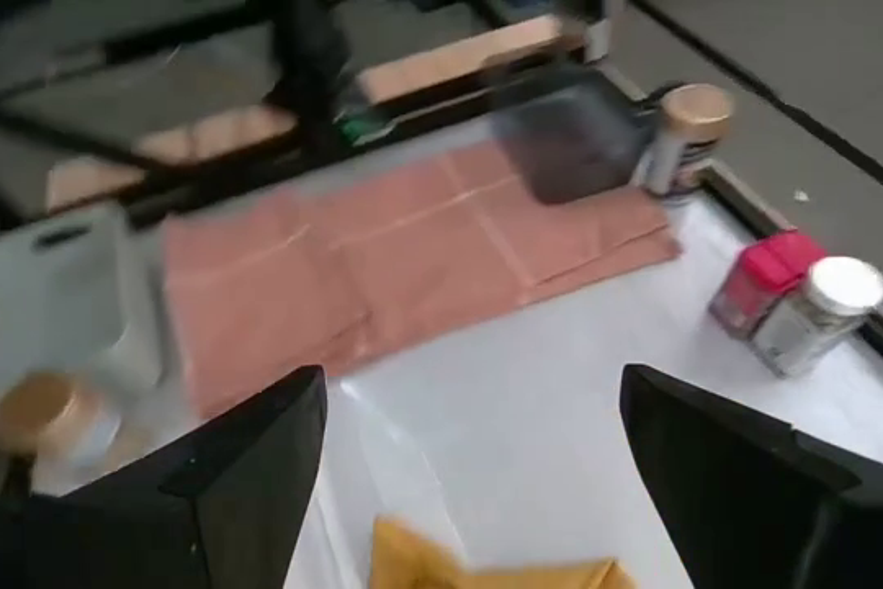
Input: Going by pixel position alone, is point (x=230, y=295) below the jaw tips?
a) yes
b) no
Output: b
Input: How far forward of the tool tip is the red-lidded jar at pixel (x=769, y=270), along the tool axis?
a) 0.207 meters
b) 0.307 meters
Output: b
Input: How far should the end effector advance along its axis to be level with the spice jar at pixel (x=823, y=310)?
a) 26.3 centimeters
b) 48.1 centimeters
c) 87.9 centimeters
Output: a
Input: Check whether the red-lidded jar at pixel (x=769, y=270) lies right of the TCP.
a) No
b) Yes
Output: b
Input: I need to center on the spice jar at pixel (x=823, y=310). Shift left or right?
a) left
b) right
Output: b
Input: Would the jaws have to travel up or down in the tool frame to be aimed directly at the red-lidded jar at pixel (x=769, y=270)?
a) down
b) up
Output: a
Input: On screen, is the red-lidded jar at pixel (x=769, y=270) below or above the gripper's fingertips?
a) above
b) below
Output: a
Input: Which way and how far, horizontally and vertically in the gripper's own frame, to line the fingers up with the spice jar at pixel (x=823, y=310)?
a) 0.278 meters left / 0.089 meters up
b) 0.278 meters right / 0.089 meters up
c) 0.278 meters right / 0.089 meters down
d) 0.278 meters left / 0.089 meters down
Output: c
